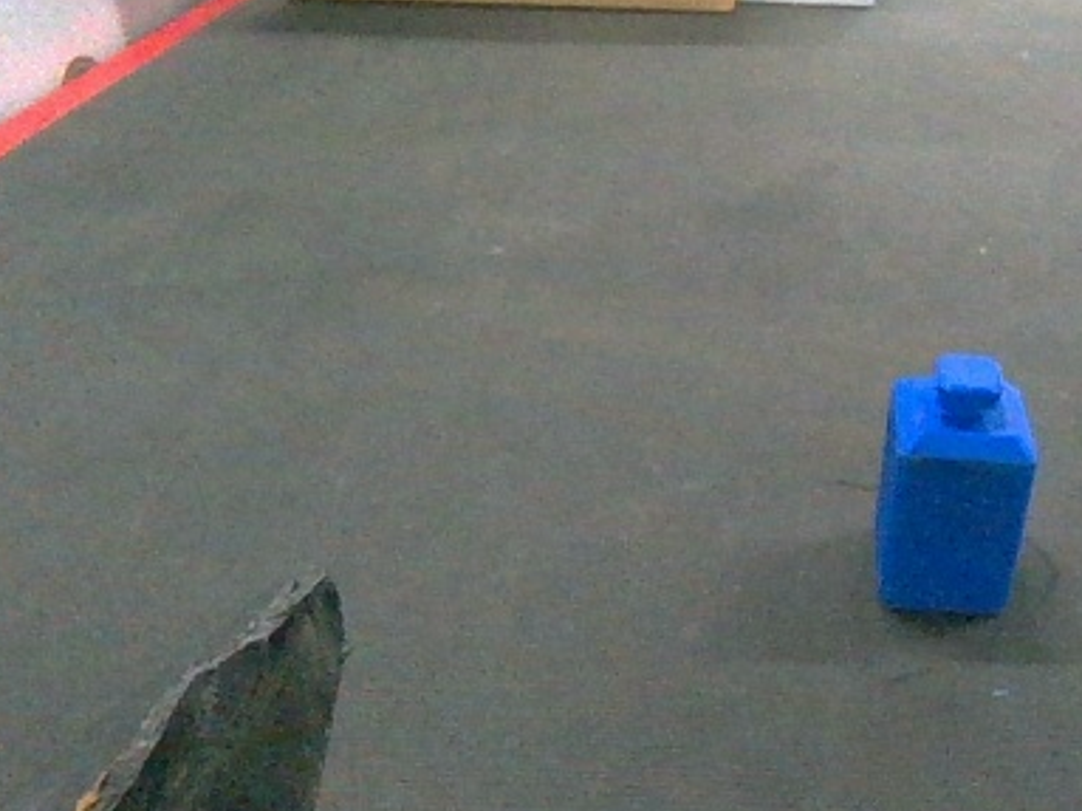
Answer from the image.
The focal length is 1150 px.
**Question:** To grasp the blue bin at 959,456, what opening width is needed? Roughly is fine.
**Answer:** About 5 centimeters

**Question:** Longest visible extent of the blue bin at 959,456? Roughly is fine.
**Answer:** About 9 centimeters

